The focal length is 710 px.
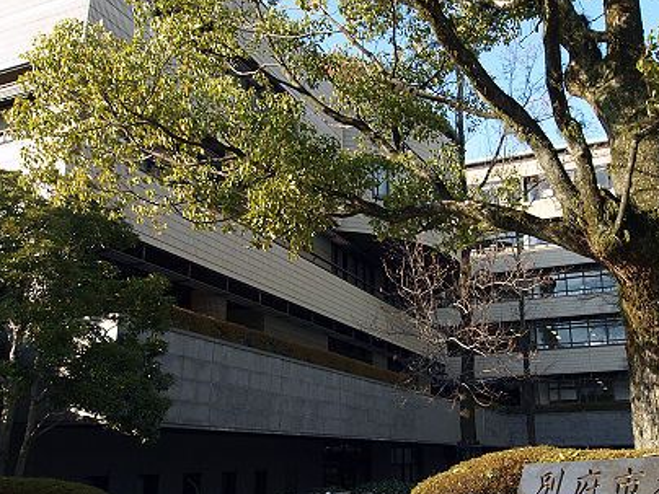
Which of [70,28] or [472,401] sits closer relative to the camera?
[70,28]

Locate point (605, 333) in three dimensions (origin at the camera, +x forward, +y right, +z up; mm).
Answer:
(34695, 14046, -4393)

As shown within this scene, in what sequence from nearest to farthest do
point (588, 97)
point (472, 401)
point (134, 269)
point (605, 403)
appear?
point (588, 97) → point (134, 269) → point (472, 401) → point (605, 403)

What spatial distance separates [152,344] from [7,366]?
272cm

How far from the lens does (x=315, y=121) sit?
2619 cm

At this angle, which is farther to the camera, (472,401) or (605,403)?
(605,403)

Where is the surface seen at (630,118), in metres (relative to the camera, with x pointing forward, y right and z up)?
(7.25, 3.21, 1.37)

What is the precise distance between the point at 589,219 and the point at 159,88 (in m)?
5.42

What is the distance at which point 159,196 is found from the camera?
59.6 feet

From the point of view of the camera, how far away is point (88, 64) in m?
9.14

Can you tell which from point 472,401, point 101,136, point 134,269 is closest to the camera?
point 101,136

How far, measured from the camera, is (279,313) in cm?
2429

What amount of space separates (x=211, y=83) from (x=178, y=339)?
9.31 m

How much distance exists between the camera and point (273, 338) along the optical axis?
2136 cm

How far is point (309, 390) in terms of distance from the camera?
2270 cm

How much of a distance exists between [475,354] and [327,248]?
7921 mm

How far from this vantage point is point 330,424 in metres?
23.9

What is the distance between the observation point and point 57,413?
1486 centimetres

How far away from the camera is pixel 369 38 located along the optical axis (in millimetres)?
10952

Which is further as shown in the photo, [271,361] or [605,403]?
[605,403]

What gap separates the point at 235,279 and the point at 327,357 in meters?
5.10

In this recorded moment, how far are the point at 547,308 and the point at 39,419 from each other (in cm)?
2669

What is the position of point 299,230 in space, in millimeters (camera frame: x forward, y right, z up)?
(8405, -333, 191)
